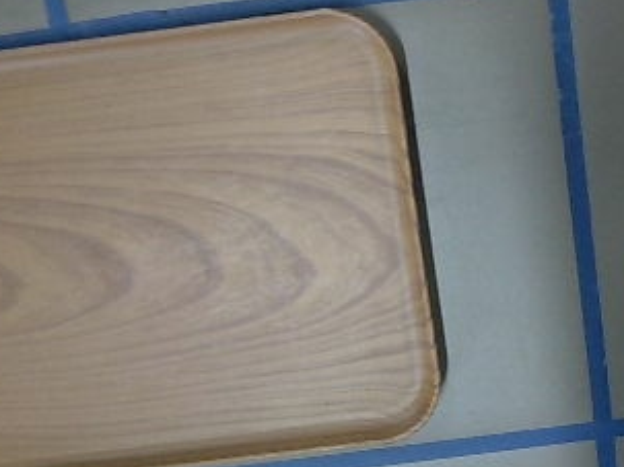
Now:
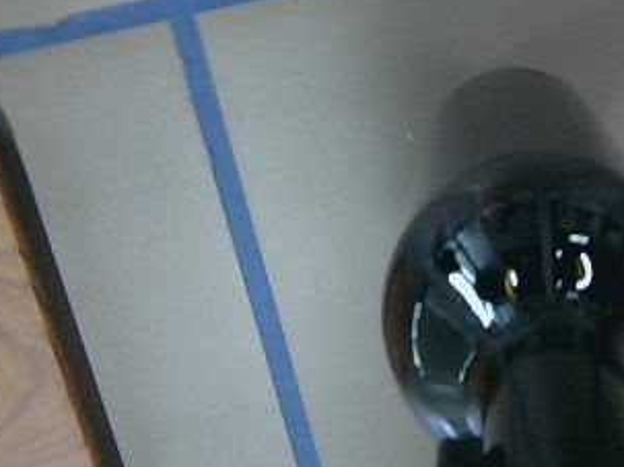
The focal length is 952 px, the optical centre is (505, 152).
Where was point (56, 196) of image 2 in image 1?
[432, 116]
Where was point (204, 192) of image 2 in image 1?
[550, 124]
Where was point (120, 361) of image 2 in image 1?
[459, 256]
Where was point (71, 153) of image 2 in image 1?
[450, 82]
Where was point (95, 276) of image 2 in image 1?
[452, 184]
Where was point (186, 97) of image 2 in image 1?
[548, 45]
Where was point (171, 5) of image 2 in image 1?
out of view
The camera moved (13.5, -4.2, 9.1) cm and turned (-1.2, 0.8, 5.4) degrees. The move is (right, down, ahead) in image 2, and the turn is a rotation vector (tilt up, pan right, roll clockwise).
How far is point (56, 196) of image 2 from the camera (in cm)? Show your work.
In image 1: (432, 116)
Lens distortion: small
Without the rotation = (432, 116) rotated by (1.2, -0.8, -5.4) degrees = (415, 104)
Shift in x = 415 - 56 = 359 px
Pixels from centre = 415 - 505 = -90 px
Depth = (focal length · move right - pixels from centre · move ahead) / shift = (952 · 13.5 - (-90) · 9.1) / 359 = (12852 - (-819)) / 359 = 13671 / 359 = 38.1 cm
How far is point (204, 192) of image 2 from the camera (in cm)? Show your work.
In image 1: (550, 124)
Lens distortion: small
Without the rotation = (550, 124) rotated by (1.2, -0.8, -5.4) degrees = (533, 101)
Shift in x = 533 - 204 = 329 px
Pixels from centre = 533 - 505 = 28 px
Depth = (focal length · move right - pixels from centre · move ahead) / shift = (952 · 13.5 - 28 · 9.1) / 329 = (12852 - 254.8) / 329 = 12597.2 / 329 = 38.3 cm
